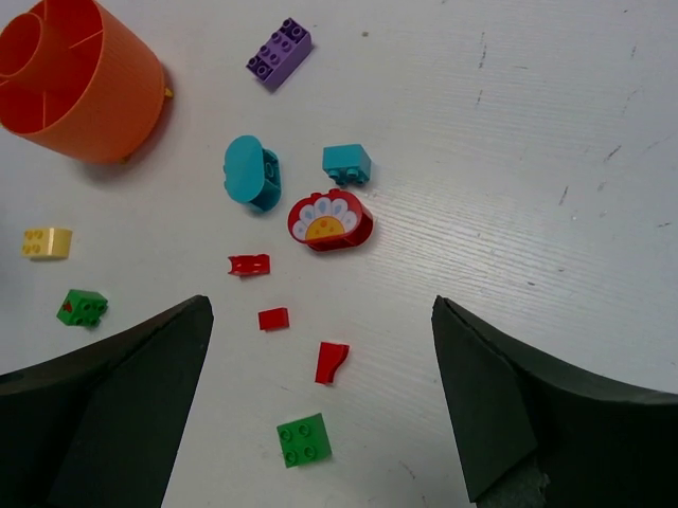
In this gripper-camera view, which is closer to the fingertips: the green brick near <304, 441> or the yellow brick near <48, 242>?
The green brick
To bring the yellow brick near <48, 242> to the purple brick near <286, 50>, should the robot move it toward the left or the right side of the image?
Right
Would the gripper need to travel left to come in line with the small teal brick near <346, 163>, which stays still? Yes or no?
No
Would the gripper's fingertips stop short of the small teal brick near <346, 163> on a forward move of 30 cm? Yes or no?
No
